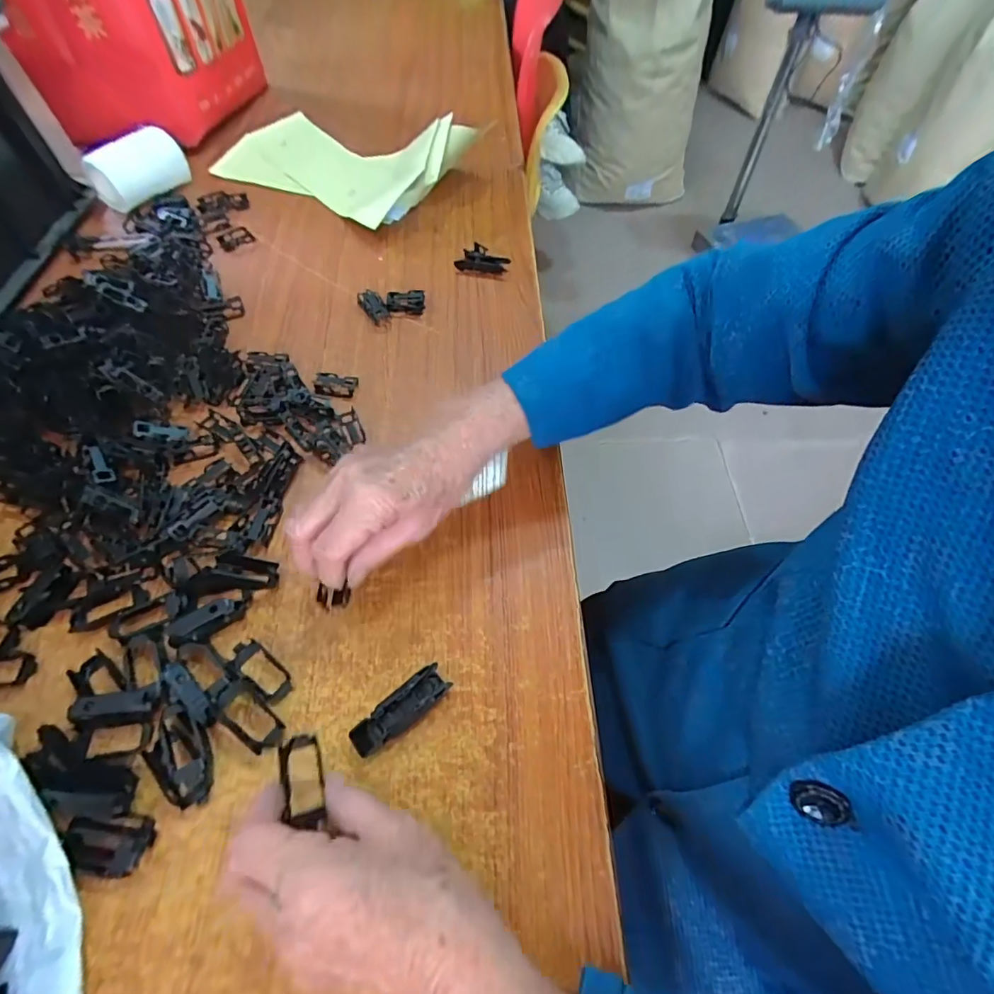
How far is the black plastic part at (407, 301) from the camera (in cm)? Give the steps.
Opposite edges: (385, 302), (425, 302)
Actual span ~ 4.4 cm
Span in the image = 425 - 385 = 40 px
Focal length ~ 490 px
Depth = focal length * actual span / span in the image = 490 * 4.4 / 40 = 53.9 cm
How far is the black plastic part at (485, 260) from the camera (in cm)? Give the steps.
Opposite edges: (454, 261), (511, 261)
Actual span ~ 6.7 cm
Span in the image = 511 - 454 = 57 px
Depth = focal length * actual span / span in the image = 490 * 6.7 / 57 = 57.6 cm
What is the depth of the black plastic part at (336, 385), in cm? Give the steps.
Opposite edges: (312, 382), (357, 389)
Actual span ~ 4.3 cm
Span in the image = sqrt((357 - 312)**2 + (389 - 382)**2) = 46 px
Depth = focal length * actual span / span in the image = 490 * 4.3 / 46 = 45.8 cm
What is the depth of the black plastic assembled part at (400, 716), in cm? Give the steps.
Opposite edges: (355, 749), (442, 677)
Actual span ~ 7.4 cm
Span in the image = sqrt((442 - 355)**2 + (749 - 677)**2) = 113 px
Depth = focal length * actual span / span in the image = 490 * 7.4 / 113 = 32.1 cm
